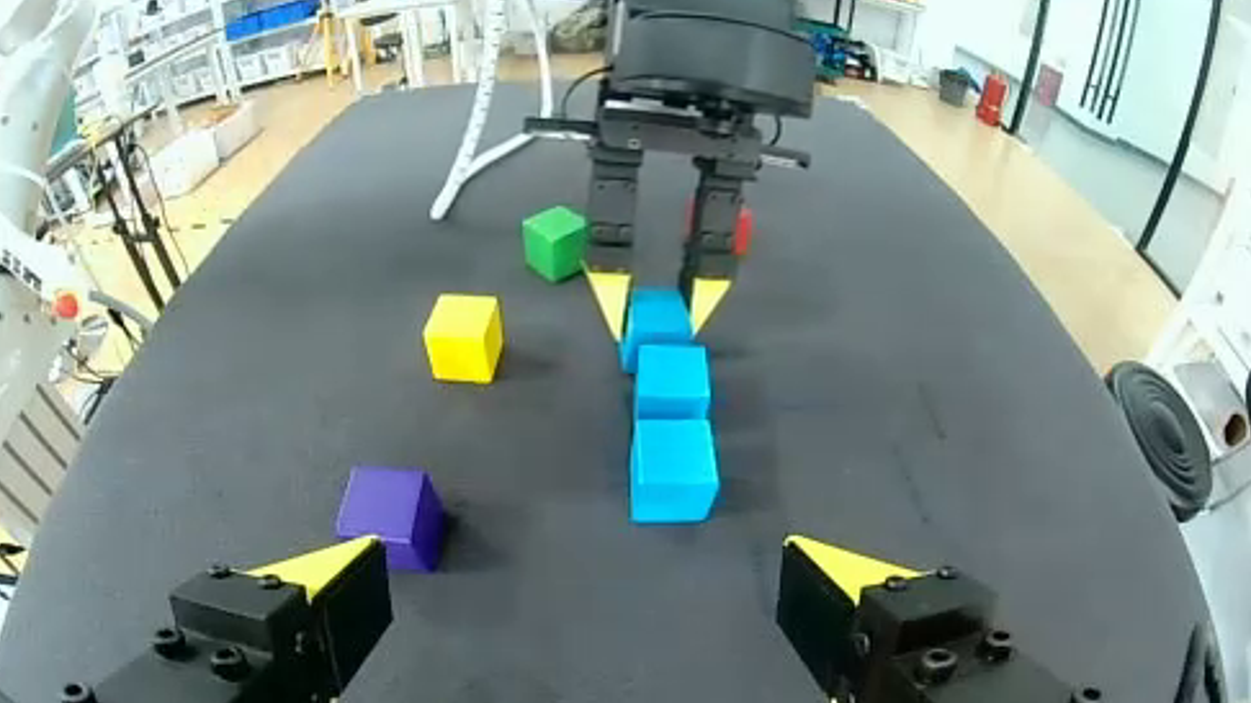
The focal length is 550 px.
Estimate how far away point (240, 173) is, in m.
2.254
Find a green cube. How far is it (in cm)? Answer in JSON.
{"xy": [554, 233], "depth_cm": 30.9}
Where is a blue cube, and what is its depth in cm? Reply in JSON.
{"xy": [657, 320], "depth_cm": 25.9}
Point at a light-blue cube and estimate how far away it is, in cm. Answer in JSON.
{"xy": [675, 462], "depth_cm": 19.8}
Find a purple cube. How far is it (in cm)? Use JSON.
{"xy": [389, 503], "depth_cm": 18.0}
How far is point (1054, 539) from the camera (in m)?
0.190
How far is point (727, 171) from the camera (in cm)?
23.6
